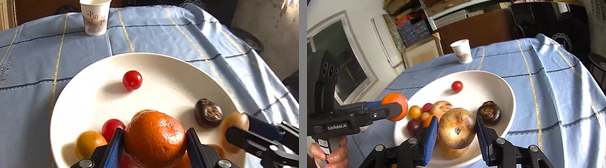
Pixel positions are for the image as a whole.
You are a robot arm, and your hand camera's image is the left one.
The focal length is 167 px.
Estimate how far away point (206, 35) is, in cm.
43.6
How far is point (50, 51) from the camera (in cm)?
29.8
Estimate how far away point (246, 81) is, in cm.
33.2
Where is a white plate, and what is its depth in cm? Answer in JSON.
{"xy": [103, 91], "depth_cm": 24.0}
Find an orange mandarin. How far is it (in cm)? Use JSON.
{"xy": [155, 140], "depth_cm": 10.0}
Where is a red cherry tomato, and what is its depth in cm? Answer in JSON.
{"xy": [132, 80], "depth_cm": 23.9}
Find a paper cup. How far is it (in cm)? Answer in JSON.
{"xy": [95, 14], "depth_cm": 31.5}
